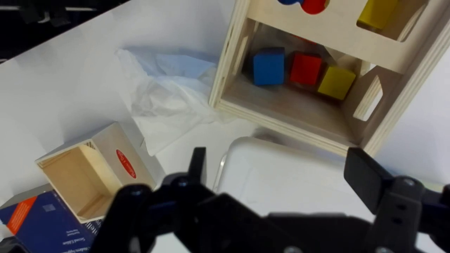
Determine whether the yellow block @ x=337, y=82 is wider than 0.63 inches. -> yes
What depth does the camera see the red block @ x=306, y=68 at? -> 11 inches or so.
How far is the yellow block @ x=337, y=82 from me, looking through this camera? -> Estimated at 11 inches.
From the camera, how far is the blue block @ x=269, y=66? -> Looks like 10 inches.
